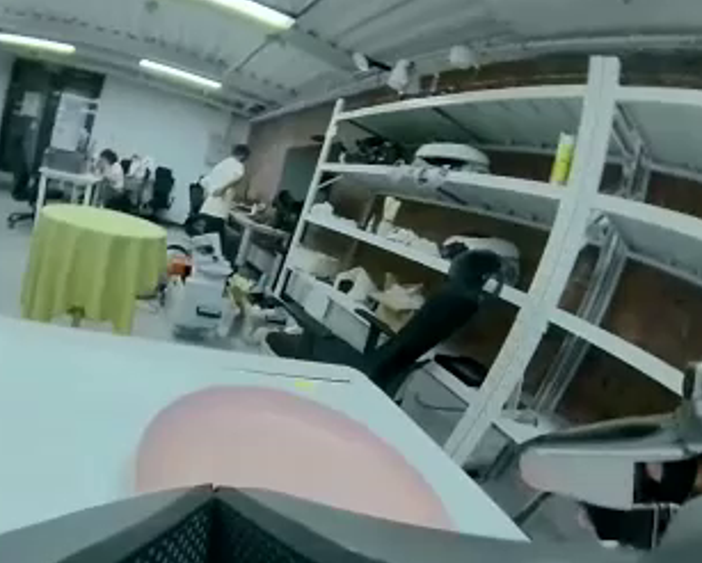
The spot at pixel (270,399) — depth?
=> 33.2 cm
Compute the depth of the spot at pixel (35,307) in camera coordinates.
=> 102.0 cm
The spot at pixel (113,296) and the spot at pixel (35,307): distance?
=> 36.1 cm
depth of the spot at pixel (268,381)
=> 42.7 cm
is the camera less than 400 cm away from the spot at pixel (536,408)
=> Yes
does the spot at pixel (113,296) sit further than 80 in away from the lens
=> No
